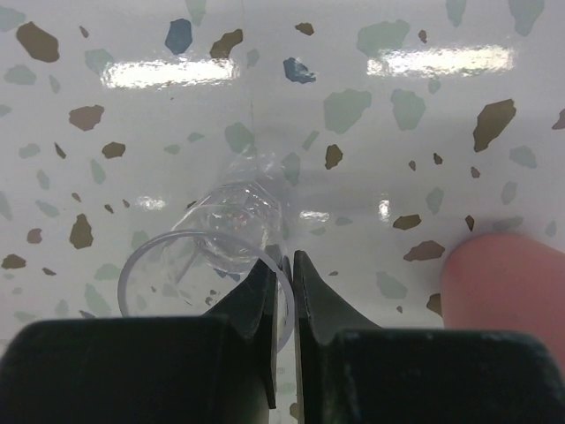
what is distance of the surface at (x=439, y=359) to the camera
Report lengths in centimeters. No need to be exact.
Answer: 3
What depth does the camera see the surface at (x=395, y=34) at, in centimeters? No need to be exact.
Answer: 15
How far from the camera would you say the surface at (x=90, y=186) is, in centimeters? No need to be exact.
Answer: 19
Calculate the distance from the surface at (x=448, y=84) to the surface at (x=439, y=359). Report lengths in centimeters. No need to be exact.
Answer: 15
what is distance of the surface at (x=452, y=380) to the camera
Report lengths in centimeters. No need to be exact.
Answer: 3
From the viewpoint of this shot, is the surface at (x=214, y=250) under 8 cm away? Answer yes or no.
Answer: no
